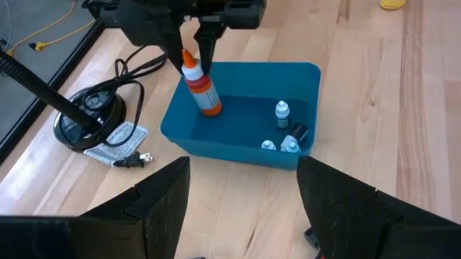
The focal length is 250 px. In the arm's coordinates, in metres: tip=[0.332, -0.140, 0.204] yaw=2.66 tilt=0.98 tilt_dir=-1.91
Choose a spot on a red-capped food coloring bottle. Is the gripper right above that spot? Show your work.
Red-capped food coloring bottle: pixel (201, 91)
Going straight down, the gripper lands at: (262, 250)
Offset right in the image ≈ -0.059 m
Offset up in the image ≈ 0.191 m
Image right, in the arm's axes = (cos(yaw), sin(yaw)) = (cos(2.66), sin(2.66)) = (-0.886, 0.463)
Image up, in the arm's axes = (-sin(yaw), cos(yaw)) = (-0.463, -0.886)
Move = offset right × image right + offset up × image up = -0.059 × (-0.886, 0.463) + 0.191 × (-0.463, -0.886) = (-0.036, -0.197) m
Target = tip + move = (0.332, -0.140) + (-0.036, -0.197) = (0.296, -0.337) m
Length of the move = √((-0.036)² + (-0.197)²) = 0.200 m
Lined up (within 0.02 m)? 0.200 ≥ 0.02, so no
